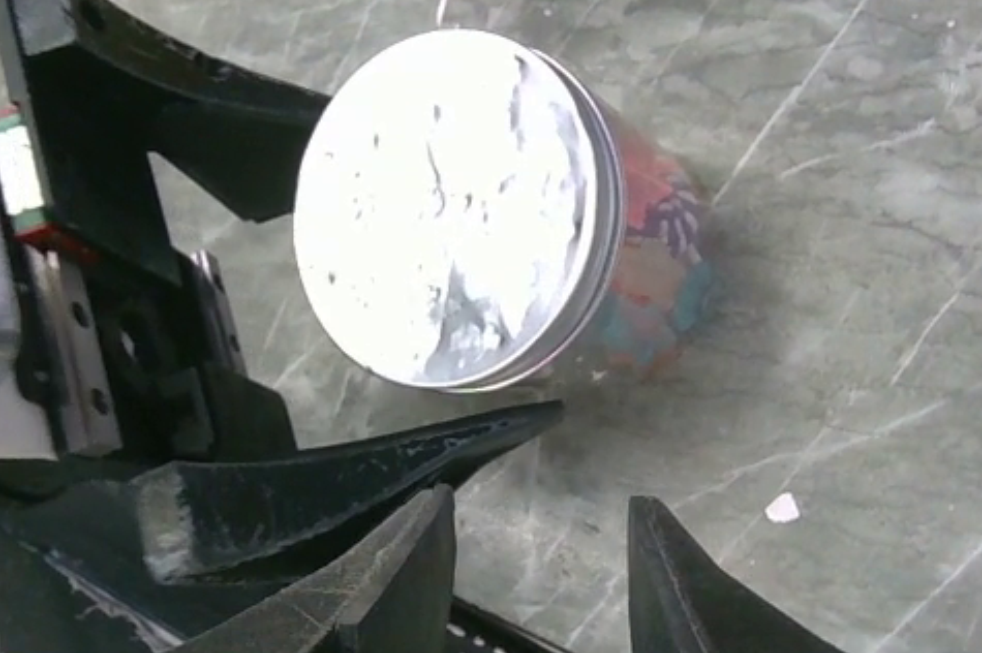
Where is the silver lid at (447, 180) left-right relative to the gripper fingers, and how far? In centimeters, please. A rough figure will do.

left by 2 centimeters

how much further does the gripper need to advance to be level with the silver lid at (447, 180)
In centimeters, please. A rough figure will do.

9 centimeters

